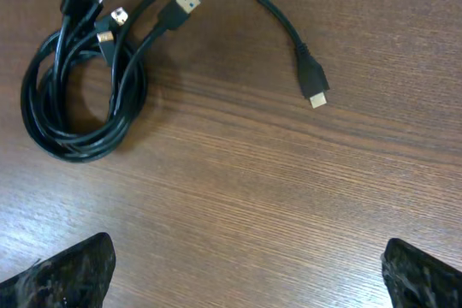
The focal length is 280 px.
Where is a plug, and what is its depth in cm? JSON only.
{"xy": [313, 79], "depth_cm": 22.0}
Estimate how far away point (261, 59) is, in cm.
24.2
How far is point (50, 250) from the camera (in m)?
0.27
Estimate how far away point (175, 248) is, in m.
0.25
